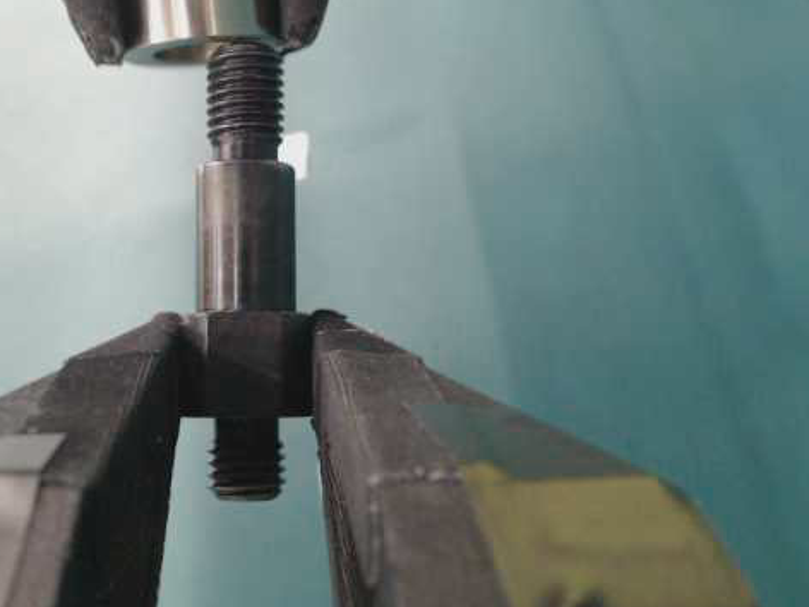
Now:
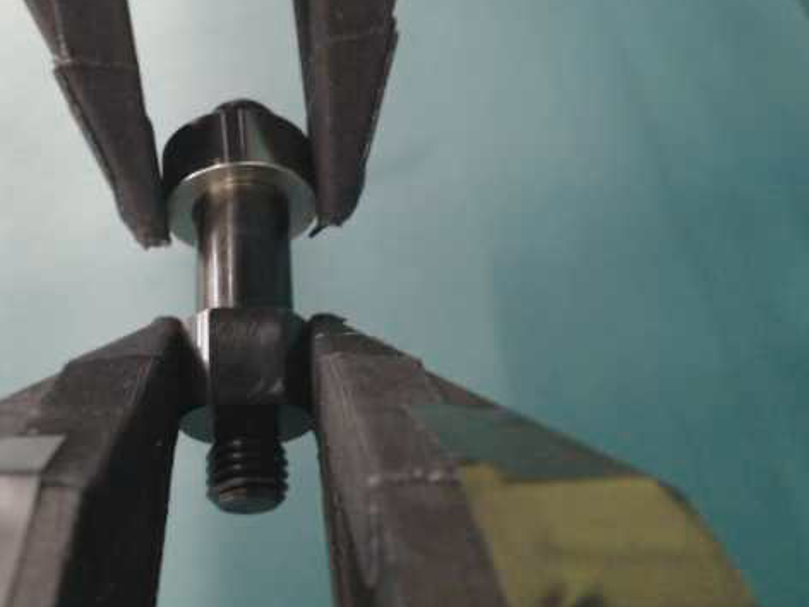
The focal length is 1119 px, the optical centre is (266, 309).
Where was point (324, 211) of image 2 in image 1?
moved
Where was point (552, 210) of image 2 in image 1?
[547, 181]
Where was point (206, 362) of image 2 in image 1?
moved
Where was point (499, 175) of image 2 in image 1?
[494, 146]
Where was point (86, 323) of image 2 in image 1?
[79, 295]
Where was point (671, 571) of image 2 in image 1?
on the gripper
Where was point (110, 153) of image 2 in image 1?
moved
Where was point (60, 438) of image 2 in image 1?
on the gripper
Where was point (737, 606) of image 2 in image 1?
on the gripper
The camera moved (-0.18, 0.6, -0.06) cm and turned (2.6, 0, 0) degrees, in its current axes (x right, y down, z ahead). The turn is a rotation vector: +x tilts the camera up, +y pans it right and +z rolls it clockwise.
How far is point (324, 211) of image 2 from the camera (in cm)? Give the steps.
Match in image 1: it moved, so can't triangulate
Estimated depth ≈ 16.1 cm
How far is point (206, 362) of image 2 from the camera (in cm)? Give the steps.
Match in image 1: it moved, so can't triangulate
Estimated depth ≈ 14.1 cm
